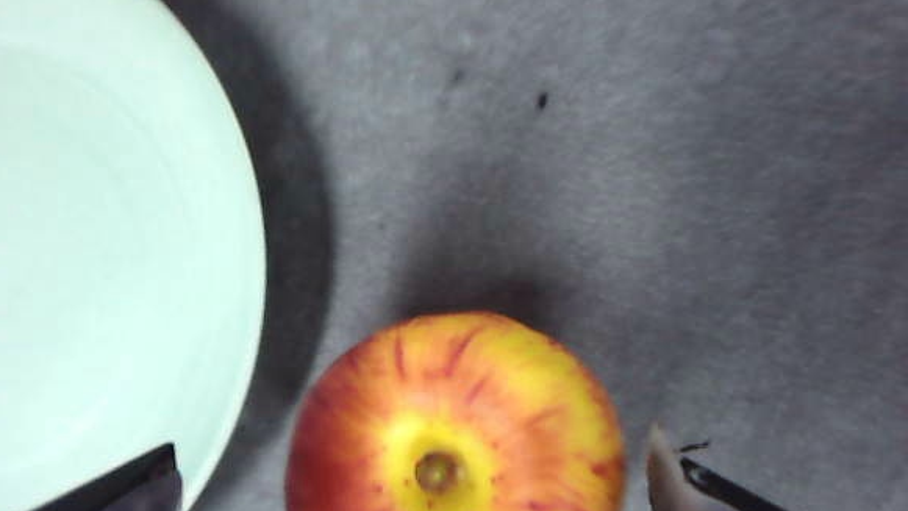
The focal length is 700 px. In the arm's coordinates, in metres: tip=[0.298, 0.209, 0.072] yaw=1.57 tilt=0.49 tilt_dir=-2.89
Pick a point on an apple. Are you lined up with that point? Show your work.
Apple: at (454, 478)
Spot straight below the gripper: (419, 463)
Gap right in the picture: about 0.007 m
Gap up in the picture: about -0.003 m
Picture right, in the arm's axes = (cos(yaw), sin(yaw)) = (cos(1.57), sin(1.57)) = (0.001, 1.000)
Picture up, in the arm's axes = (-sin(yaw), cos(yaw)) = (-1.000, 0.001)
Move = gap right * picture right + gap up * picture up = 0.007 * (0.001, 1.000) + (-0.003) * (-1.000, 0.001) = (0.003, 0.007) m
Goal = tip + move = (0.298, 0.209) + (0.003, 0.007) = (0.301, 0.216) m
Length of the move = sqrt(0.003^2 + 0.007^2) = 0.008 m
Lined up (within 0.02 m)? 0.008 < 0.02, so yes
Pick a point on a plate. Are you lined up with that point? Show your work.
Plate: at (49, 250)
Spot straight below the gripper: (419, 463)
Gap right in the picture: about -0.114 m
Gap up in the picture: about 0.053 m
Picture right, in the arm's axes = (cos(yaw), sin(yaw)) = (cos(1.57), sin(1.57)) = (0.001, 1.000)
Picture up, in the arm's axes = (-sin(yaw), cos(yaw)) = (-1.000, 0.001)
Move = gap right * picture right + gap up * picture up = -0.114 * (0.001, 1.000) + 0.053 * (-1.000, 0.001) = (-0.053, -0.114) m
Goal = tip + move = (0.298, 0.209) + (-0.053, -0.114) = (0.245, 0.095) m
Length of the move = sqrt((-0.053)^2 + (-0.114)^2) = 0.126 m
Lined up (within 0.02 m)? 0.126 >= 0.02, so no
